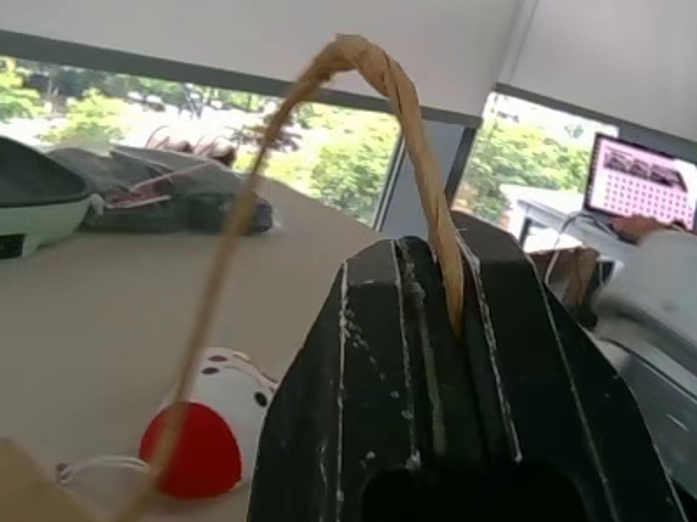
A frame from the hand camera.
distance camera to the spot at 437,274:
3.0 in
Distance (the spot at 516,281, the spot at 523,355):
0.4 in
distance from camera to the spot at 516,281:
2.8 in
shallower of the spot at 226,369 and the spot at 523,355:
The spot at 523,355
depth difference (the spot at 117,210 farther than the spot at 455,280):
21.3 in
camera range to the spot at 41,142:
26.4 in
